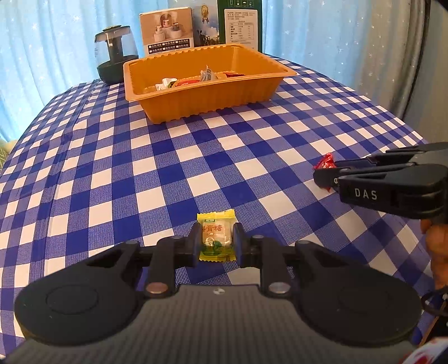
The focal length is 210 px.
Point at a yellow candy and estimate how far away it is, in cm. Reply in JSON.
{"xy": [215, 238], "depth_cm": 13.8}
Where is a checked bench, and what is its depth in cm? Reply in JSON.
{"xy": [112, 168], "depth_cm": 23.6}
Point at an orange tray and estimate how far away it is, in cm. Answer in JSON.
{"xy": [208, 97], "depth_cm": 30.0}
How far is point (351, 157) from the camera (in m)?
0.239
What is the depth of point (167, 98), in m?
0.270
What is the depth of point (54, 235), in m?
0.165
